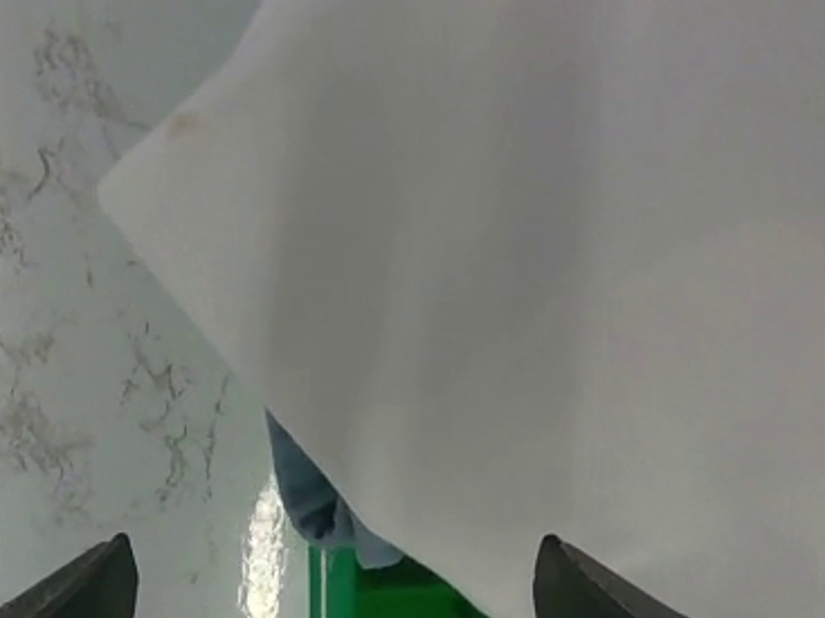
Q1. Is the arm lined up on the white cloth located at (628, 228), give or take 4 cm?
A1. No.

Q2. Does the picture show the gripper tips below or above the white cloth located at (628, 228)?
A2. Below.

